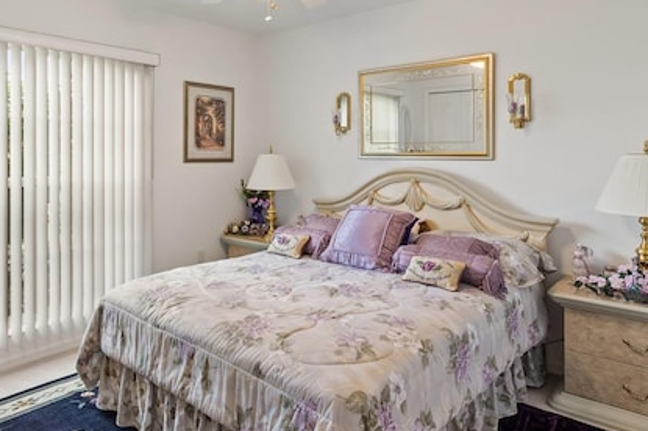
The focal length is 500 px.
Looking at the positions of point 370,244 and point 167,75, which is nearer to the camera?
point 370,244

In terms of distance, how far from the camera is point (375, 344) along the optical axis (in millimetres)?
1969

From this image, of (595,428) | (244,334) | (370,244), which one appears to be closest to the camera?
(244,334)

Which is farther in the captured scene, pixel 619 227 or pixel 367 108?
pixel 367 108

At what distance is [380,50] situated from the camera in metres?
4.04

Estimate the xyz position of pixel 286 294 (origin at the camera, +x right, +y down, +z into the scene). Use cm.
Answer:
(-20, 41, 259)

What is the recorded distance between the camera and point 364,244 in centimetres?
329

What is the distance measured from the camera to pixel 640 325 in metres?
2.76

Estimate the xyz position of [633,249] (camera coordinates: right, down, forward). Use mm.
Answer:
(1790, 195, 3205)

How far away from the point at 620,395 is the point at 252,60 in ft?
12.5

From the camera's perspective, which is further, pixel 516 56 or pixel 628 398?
pixel 516 56

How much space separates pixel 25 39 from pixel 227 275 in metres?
1.96

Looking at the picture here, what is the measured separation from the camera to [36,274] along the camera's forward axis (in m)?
3.14

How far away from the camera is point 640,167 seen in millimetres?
2801

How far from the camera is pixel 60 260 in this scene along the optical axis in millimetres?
3266

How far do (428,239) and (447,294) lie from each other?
0.56 m

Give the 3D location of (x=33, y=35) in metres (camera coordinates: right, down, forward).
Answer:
(-1.84, -1.15, 2.93)

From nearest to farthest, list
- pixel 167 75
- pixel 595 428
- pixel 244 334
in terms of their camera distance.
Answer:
1. pixel 244 334
2. pixel 595 428
3. pixel 167 75

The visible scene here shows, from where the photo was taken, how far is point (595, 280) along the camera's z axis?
2.94m

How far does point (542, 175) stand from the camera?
137 inches

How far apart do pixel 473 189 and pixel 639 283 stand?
3.88 feet

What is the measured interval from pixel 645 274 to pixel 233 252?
2.96 meters

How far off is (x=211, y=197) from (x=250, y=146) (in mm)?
691
